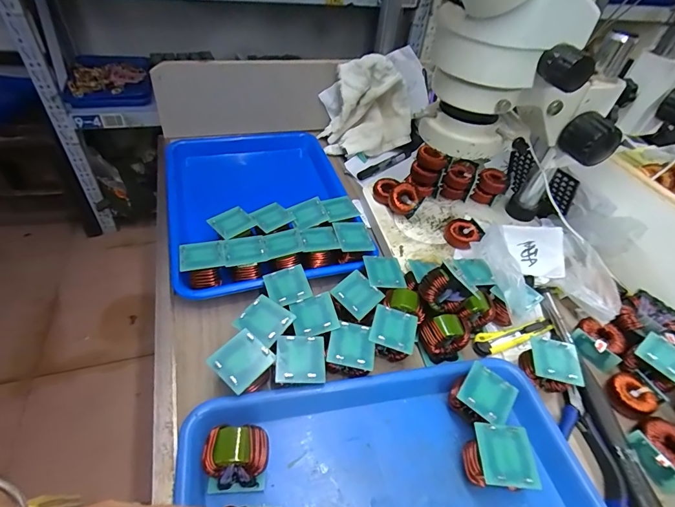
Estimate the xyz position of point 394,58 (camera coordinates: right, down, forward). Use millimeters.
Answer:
(97, -329, 629)

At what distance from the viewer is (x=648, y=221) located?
0.464 m

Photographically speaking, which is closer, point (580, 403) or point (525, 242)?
point (580, 403)

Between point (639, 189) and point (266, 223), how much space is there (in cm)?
47.4

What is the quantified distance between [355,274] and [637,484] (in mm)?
315

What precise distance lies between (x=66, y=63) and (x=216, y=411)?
5.405ft

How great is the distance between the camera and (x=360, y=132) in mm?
672

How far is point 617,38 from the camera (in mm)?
401

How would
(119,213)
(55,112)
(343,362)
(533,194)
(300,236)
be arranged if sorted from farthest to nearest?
(119,213) > (55,112) > (533,194) > (300,236) > (343,362)

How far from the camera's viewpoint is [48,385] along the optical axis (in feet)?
3.538

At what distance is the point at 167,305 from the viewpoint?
42.3 centimetres

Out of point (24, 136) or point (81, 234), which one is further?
point (81, 234)

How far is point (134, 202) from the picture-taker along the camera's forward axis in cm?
148.1

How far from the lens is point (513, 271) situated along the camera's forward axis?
0.405 m

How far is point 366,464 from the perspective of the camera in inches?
12.91

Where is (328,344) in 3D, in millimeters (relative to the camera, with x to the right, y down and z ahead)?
(-8, 88, 359)

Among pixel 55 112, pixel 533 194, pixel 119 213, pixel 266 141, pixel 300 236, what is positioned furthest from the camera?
pixel 119 213

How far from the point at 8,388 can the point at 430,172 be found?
4.169 feet

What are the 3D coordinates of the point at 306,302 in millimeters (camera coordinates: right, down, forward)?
(-32, 51, 393)

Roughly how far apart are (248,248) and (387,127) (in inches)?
15.65

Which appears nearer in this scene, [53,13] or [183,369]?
[183,369]

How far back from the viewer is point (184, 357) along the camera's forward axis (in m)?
0.382

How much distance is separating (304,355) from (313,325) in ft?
0.109
